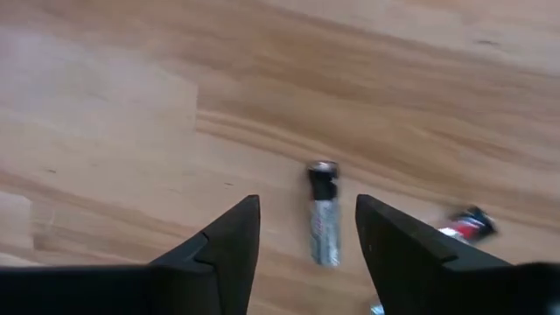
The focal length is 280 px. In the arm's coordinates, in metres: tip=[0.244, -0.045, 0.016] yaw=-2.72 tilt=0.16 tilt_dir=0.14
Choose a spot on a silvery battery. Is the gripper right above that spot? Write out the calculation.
Silvery battery: pixel (321, 170)
Going straight down, the gripper lands at: (315, 187)
Error right in the picture ≈ 0.002 m
Error up in the picture ≈ 0.007 m
Picture right, in the arm's axes = (cos(yaw), sin(yaw)) = (cos(-2.72), sin(-2.72)) = (-0.912, -0.409)
Picture up, in the arm's axes = (-sin(yaw), cos(yaw)) = (0.409, -0.912)
Move = error right × picture right + error up × picture up = 0.002 × (-0.912, -0.409) + 0.007 × (0.409, -0.912) = (0.001, -0.007) m
New position = tip + move = (0.244, -0.045) + (0.001, -0.007) = (0.245, -0.052) m
Length of the move = √(0.001² + (-0.007)²) = 0.007 m
Lined up (within 0.02 m)? 0.007 < 0.02, so yes
